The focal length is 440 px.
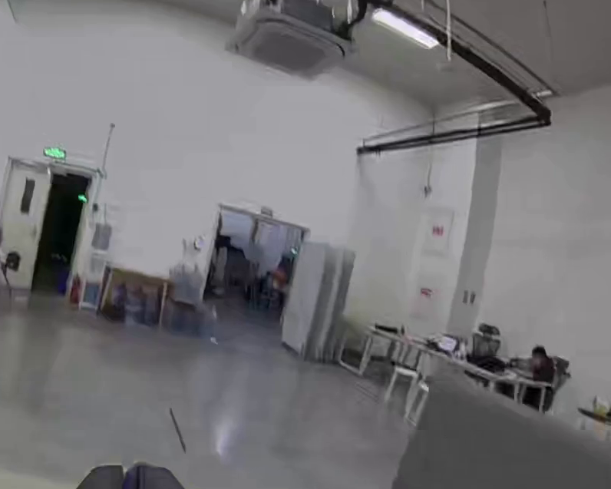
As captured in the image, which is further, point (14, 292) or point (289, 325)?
point (289, 325)

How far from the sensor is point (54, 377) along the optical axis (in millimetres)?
2894

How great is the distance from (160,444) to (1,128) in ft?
19.303

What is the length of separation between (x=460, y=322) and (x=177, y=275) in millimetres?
5330

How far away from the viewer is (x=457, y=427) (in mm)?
1335

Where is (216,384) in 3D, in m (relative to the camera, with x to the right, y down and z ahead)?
(-0.852, 1.417, 4.192)

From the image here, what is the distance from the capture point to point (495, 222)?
847.0 centimetres

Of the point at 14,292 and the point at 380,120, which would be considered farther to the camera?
the point at 380,120

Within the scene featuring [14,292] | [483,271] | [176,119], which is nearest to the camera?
[14,292]

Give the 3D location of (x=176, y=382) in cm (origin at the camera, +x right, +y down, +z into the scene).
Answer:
(-116.3, 130.1, 381.6)

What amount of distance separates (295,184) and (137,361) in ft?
15.617

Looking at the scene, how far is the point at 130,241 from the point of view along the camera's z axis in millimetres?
6611

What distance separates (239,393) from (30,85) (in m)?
5.749

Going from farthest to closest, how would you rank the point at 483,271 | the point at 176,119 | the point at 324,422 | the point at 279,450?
the point at 483,271, the point at 176,119, the point at 324,422, the point at 279,450

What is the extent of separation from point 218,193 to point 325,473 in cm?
539.5

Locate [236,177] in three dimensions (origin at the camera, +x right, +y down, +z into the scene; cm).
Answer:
(-114.7, -115.5, 746.8)

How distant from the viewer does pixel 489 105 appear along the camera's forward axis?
624.4cm

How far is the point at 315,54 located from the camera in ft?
13.422

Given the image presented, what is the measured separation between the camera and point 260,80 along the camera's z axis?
7.629 meters

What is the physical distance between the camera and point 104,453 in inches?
80.54

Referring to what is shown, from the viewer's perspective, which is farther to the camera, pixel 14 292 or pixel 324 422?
pixel 14 292

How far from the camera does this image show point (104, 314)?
231.09 inches

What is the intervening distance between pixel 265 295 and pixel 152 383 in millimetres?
5165
